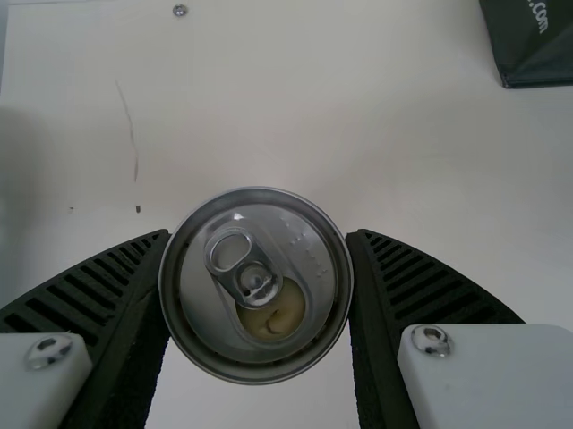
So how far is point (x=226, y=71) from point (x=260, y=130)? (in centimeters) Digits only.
6.9
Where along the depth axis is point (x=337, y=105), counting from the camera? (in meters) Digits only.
0.332
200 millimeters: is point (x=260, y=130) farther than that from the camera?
yes
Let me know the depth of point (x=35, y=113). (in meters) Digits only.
0.318
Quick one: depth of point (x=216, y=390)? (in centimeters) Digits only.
27.4
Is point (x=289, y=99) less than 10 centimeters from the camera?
no
